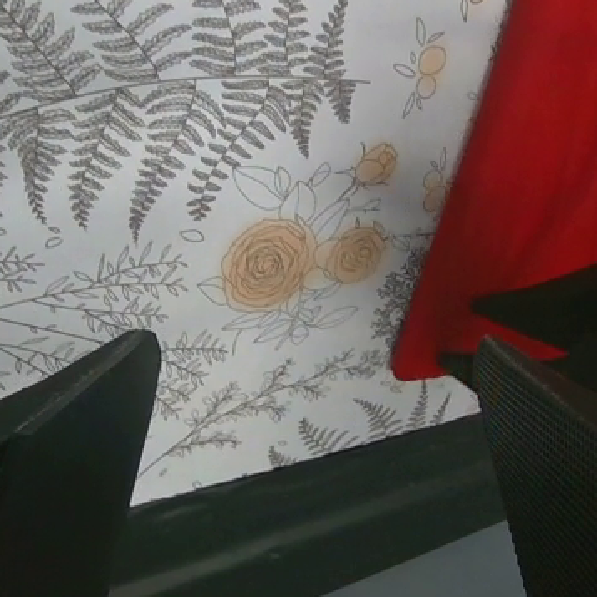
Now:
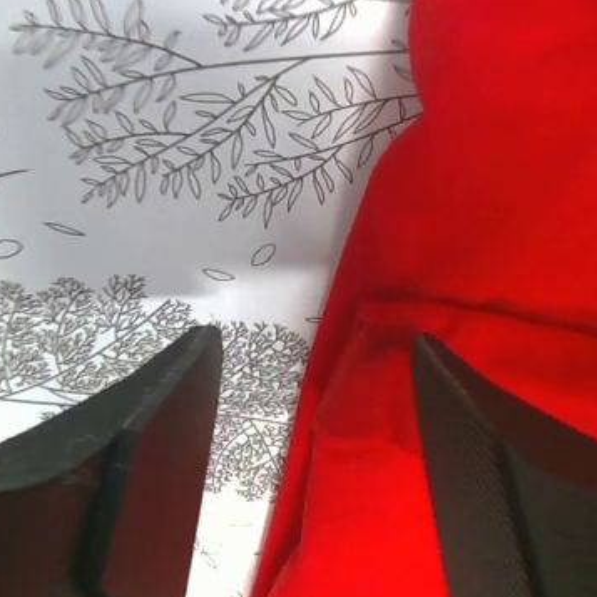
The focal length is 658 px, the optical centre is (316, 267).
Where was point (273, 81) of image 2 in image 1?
out of view
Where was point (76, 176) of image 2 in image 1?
out of view
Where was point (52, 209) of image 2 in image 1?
out of view
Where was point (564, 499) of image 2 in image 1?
on the gripper
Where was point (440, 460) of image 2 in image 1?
on the gripper
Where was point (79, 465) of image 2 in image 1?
on the gripper
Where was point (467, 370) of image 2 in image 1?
on the gripper
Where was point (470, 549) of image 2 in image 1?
on the gripper
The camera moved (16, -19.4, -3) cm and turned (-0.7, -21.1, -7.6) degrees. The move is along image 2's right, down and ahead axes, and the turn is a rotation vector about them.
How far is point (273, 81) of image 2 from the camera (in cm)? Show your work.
In image 1: out of view, so can't triangulate
Depth by eye: about 13.7 cm
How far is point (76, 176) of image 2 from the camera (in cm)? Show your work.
In image 1: out of view, so can't triangulate
Depth by eye: about 14.3 cm
